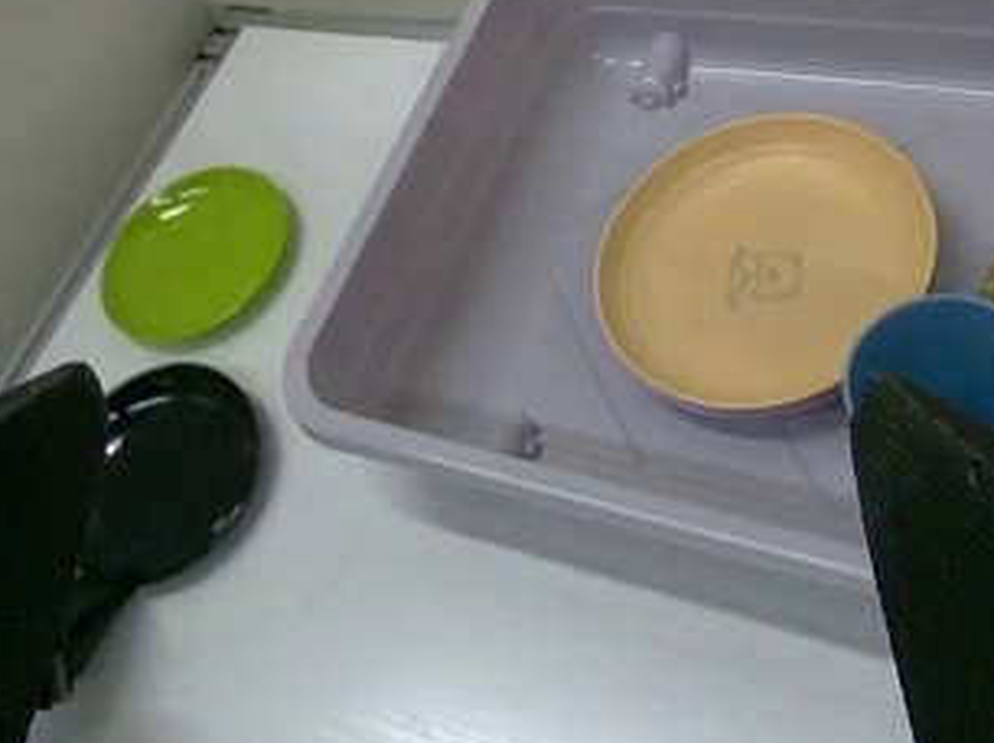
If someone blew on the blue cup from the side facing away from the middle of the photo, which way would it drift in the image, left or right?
left
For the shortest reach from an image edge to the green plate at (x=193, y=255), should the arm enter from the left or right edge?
left
